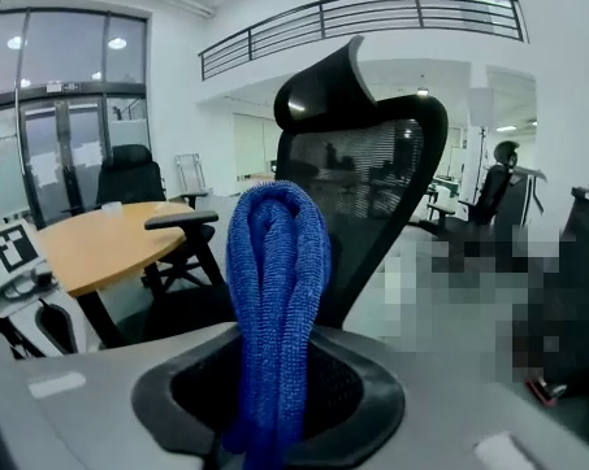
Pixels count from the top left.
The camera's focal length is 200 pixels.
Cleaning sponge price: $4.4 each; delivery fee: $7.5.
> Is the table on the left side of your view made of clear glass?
No, it has a wood-coloured top.
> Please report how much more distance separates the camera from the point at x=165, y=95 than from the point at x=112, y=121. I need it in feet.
approximately 1.8 ft
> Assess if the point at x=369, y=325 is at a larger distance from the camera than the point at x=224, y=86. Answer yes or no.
no
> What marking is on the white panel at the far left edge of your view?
A black and white square marker pattern.
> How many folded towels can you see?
There is one folded towel.
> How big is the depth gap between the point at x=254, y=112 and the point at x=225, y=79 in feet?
approximately 6.8 ft
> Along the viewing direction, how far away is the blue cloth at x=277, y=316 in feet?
approximately 0.3 ft
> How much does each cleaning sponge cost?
$4.4
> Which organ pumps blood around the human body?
The heart.
